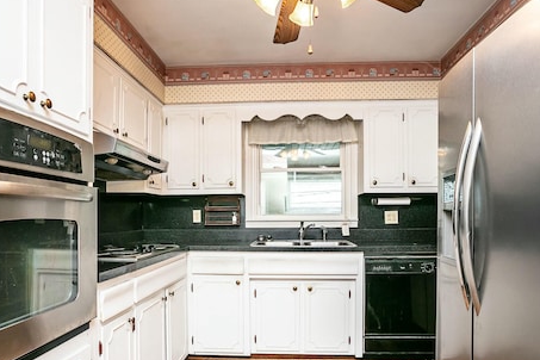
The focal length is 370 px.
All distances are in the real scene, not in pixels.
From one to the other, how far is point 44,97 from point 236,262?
6.60ft

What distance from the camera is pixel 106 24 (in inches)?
92.7

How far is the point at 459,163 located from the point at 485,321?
1.89ft

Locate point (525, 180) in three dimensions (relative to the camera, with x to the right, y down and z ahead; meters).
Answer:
(0.75, 0.00, 1.08)

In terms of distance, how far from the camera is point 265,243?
3188mm

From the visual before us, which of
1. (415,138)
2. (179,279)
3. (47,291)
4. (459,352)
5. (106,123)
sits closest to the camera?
(47,291)

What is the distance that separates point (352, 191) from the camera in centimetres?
362

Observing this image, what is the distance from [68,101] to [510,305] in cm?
166

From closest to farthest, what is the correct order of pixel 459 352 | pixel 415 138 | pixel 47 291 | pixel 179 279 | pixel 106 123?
pixel 47 291 < pixel 459 352 < pixel 106 123 < pixel 179 279 < pixel 415 138

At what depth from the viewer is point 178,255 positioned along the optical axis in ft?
8.97

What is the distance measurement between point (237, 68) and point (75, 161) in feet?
7.58

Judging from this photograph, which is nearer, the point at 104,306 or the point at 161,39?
the point at 104,306

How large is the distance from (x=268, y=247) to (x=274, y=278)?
0.25 m

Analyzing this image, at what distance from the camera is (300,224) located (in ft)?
11.4

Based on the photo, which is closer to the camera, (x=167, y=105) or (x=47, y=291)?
(x=47, y=291)

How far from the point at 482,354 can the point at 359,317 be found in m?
1.65

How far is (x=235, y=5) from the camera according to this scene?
96.6 inches

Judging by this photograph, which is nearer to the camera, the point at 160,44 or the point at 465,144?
the point at 465,144

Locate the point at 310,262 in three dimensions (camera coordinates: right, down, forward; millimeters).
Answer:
(325, 667, 2929)

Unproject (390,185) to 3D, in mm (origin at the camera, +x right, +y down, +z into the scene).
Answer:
(1058, 53, 3256)

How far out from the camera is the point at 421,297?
113 inches

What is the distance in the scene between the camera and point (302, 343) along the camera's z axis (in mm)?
2888

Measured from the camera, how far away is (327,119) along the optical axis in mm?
3583
